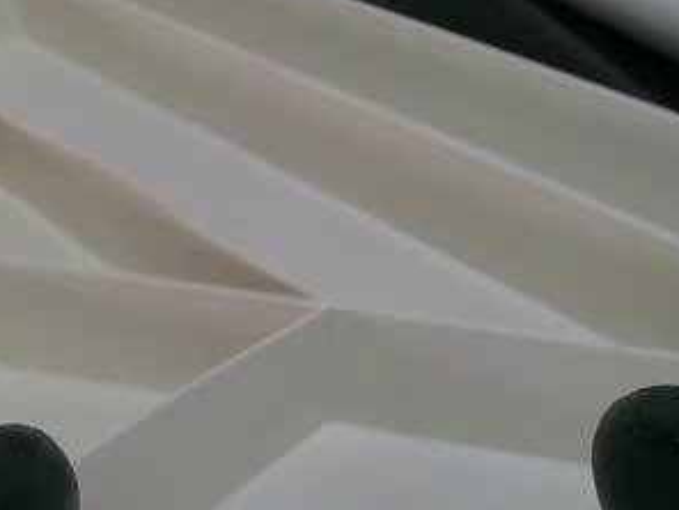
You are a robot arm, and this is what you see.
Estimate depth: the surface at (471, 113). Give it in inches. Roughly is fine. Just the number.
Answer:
11
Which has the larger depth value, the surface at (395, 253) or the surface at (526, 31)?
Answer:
surface at (526, 31)
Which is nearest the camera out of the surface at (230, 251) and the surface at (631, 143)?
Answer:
surface at (230, 251)
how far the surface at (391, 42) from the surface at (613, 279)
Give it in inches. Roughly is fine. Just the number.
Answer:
4
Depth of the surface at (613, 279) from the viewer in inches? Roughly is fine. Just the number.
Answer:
8
